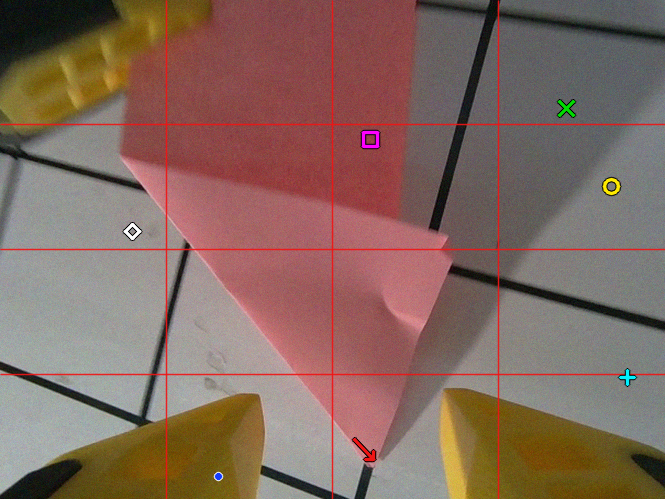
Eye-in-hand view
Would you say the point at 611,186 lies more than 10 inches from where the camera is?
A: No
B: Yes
A
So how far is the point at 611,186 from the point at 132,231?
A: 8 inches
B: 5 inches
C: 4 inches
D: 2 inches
A
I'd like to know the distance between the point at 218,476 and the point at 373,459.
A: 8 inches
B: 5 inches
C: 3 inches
B
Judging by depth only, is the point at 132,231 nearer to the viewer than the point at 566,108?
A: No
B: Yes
A
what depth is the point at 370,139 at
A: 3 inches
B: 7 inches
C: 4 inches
B
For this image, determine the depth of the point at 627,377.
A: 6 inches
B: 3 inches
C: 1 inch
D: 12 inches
A
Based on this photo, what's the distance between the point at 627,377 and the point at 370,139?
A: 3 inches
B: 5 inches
B
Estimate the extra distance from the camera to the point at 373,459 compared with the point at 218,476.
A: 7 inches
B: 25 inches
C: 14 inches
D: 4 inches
D
